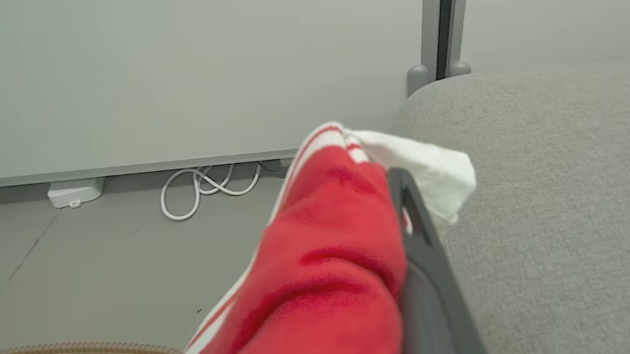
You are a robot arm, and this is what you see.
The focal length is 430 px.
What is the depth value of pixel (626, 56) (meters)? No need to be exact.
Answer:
0.71 m
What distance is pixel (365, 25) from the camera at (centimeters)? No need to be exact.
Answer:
70 cm
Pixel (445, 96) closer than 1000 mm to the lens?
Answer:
yes
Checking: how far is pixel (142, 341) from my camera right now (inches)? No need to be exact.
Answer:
26 in
